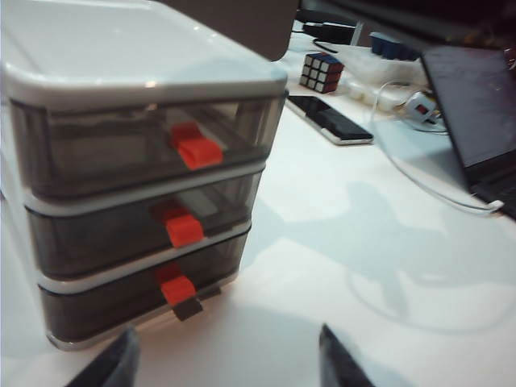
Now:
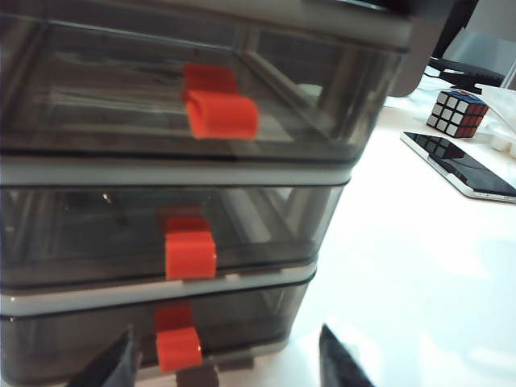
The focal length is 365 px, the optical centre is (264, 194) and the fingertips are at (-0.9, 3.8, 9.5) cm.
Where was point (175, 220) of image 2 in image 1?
[167, 212]
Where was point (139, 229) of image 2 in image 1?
[137, 222]
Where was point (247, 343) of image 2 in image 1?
[214, 279]
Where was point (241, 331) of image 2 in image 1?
[210, 272]
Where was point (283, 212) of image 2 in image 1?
[223, 192]
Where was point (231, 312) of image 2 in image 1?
[204, 261]
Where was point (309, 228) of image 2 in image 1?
[243, 199]
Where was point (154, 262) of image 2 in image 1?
[157, 240]
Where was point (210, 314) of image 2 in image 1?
[191, 265]
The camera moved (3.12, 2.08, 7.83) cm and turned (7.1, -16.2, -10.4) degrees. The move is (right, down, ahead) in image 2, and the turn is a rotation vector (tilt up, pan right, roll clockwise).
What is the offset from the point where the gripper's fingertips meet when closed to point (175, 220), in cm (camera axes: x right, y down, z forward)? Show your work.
Match in image 1: (167, 212)
Lens distortion: small
Without the rotation = (167, 212) rotated by (-7.1, 16.2, 10.4) degrees = (266, 248)
Parallax in x = 266 − 175 = 91 px
Pixels from centre = 266 − 264 = 2 px
Depth = (focal length × move right − pixels from centre × move ahead) / parallax = (365 × 3.12 − 2 × 7.83) / 91 = (1138.8 − 15.66) / 91 = 1123.14 / 91 = 12.3 cm
Right of the camera = (x − centre x) × depth / focal length = (175 − 264) × 12.3 / 365 = -3.0 cm
Down from the camera = (y − centre y) × depth / focal length = (220 − 194) × 12.3 / 365 = 0.9 cm
From the fingertips = (right, down, depth) − fingertips = (-3.0, 0.9, 12.3) − (-0.9, 3.8, 9.5) = (-2.1, -2.9, 2.8) cm
Is that point where the fingertips would close? no
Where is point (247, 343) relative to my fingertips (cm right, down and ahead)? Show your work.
Match in image 1: (214, 279)
Lens distortion: small
Without the rotation = (214, 279) rotated by (-7.1, 16.2, 10.4) degrees = (298, 326)
Parallax in x = 298 − 247 = 51 px
Pixels from centre = 298 − 264 = 34 px
Depth = (focal length × move right − pixels from centre × move ahead) / parallax = (365 × 3.12 − 34 × 7.83) / 51 = (1138.8 − 266.22) / 51 = 872.58 / 51 = 17.1 cm
Right of the camera = (x − centre x) × depth / focal length = (247 − 264) × 17.1 / 365 = -0.8 cm
Down from the camera = (y − centre y) × depth / focal length = (343 − 194) × 17.1 / 365 = 7.0 cm
From the fingertips = (right, down, depth) − fingertips = (-0.8, 7.0, 17.1) − (-0.9, 3.8, 9.5) = (0.1, 3.2, 7.6) cm
Is that point where the fingertips would close? no
